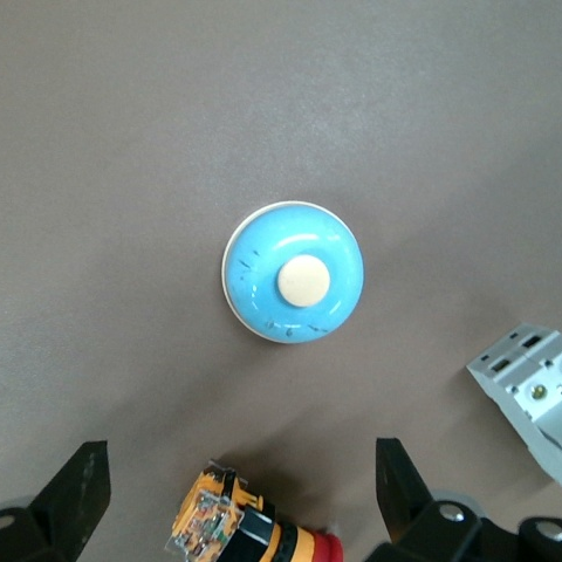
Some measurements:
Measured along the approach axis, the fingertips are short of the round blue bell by 0.5 inches.
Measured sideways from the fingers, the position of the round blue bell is 0.7 inches right.
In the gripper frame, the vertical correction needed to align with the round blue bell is 2.4 inches up.
